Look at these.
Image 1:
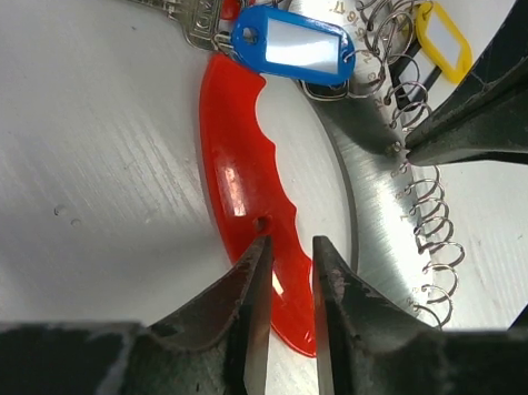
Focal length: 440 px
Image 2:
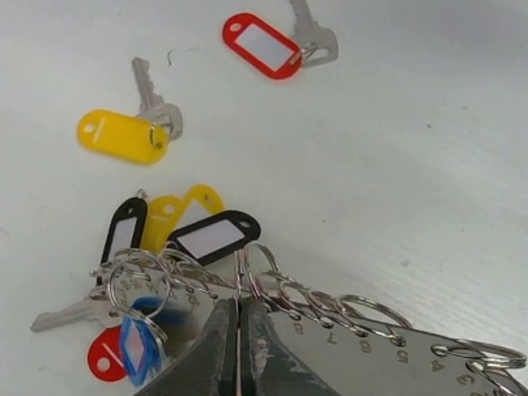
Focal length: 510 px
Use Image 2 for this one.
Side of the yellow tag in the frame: left.
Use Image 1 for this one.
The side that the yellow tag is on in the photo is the right.
